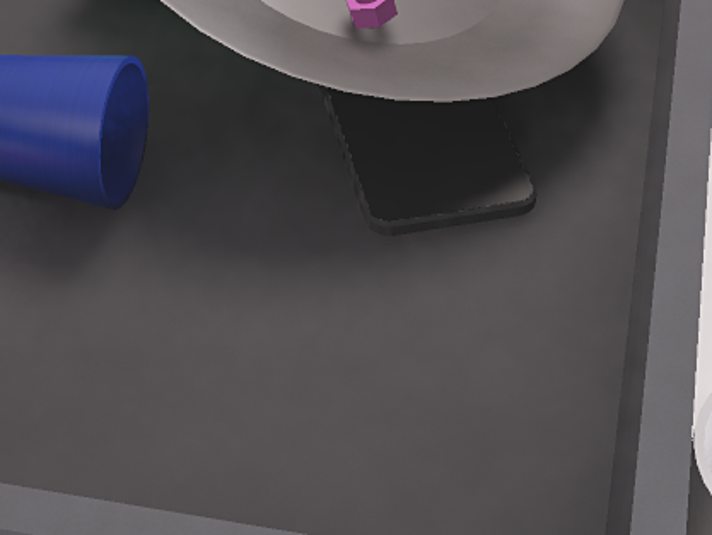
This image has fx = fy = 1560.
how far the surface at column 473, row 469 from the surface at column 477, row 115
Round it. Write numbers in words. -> Eight inches.
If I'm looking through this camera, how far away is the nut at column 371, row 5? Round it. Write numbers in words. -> Twenty-six inches.
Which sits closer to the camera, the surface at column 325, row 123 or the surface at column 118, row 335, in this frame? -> The surface at column 118, row 335.
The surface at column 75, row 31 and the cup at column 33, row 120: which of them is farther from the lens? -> The surface at column 75, row 31.
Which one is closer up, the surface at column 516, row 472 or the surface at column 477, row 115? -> The surface at column 516, row 472.
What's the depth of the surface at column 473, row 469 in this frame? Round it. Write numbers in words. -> Twenty-two inches.
